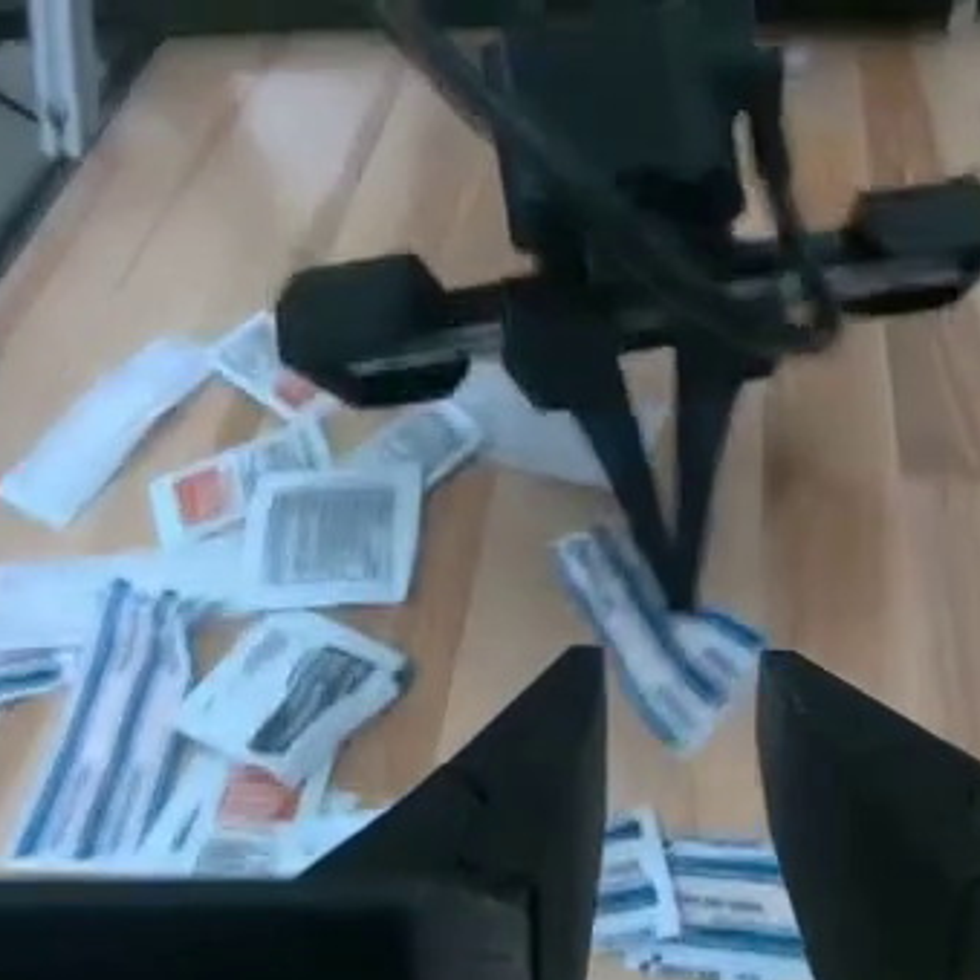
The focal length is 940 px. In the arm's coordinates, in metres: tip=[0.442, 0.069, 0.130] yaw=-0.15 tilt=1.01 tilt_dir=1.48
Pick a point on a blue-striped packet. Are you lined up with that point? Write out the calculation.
Blue-striped packet: pixel (634, 912)
Where the gripper would land if it went straight down: (685, 967)
Error right in the picture ~ -0.012 m
Error up in the picture ~ 0.012 m
Picture right, in the arm's axes = (cos(yaw), sin(yaw)) = (cos(-0.15), sin(-0.15)) = (0.989, -0.149)
Picture up, in the arm's axes = (-sin(yaw), cos(yaw)) = (0.149, 0.989)
Move = error right * picture right + error up * picture up = -0.012 * (0.989, -0.149) + 0.012 * (0.149, 0.989) = (-0.010, 0.014) m
New position = tip + move = (0.442, 0.069) + (-0.010, 0.014) = (0.432, 0.083) m
Distance to move = sqrt((-0.010)**2 + 0.014**2) = 0.017 m
Lined up (within 0.02 m)? 0.017 < 0.02, so yes
